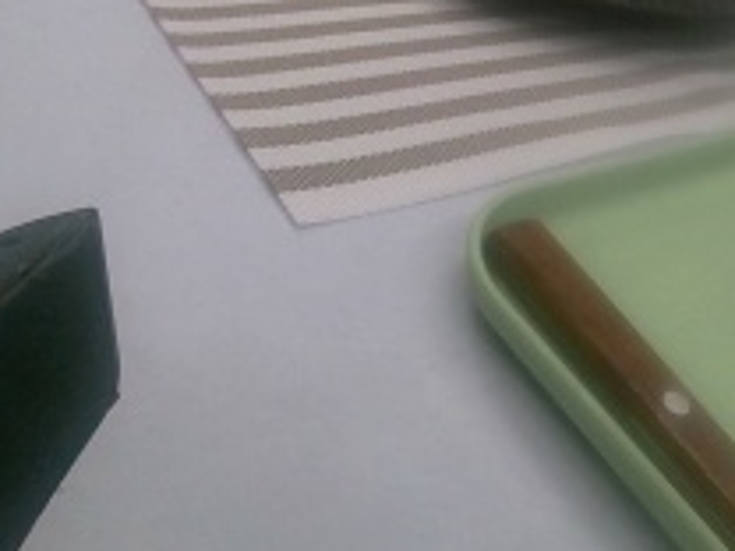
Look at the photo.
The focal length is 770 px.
What's the depth of the surface at (136, 107) in this frame in millimetres? A rough figure will do. Answer in JSON. Answer: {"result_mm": 237}
How much extra depth does the surface at (344, 153) have over the surface at (196, 538) in millimetres? A rough figure will do. Answer in JSON. Answer: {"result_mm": 91}
Please verify whether the lens is less than 200mm from the knife at (669, 411). Answer in JSON. Answer: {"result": true}
